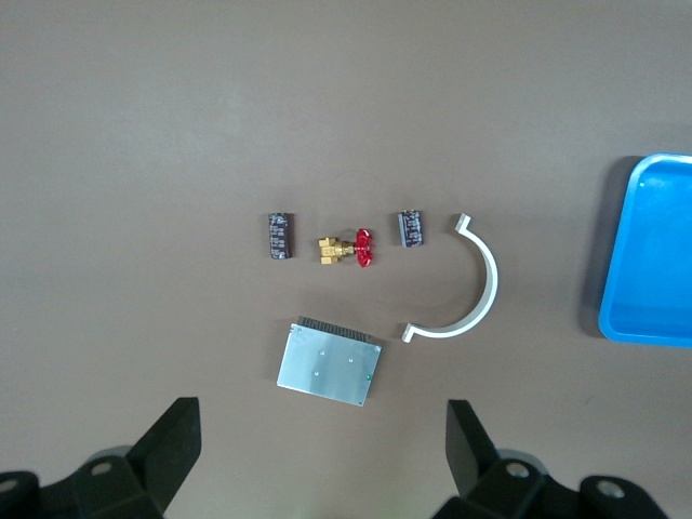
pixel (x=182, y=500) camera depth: 68.8 cm.
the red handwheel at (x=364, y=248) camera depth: 56.0 cm.
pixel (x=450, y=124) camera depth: 56.6 cm.
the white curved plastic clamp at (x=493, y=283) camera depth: 58.7 cm.
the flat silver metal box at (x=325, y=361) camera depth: 59.7 cm.
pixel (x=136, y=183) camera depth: 58.3 cm.
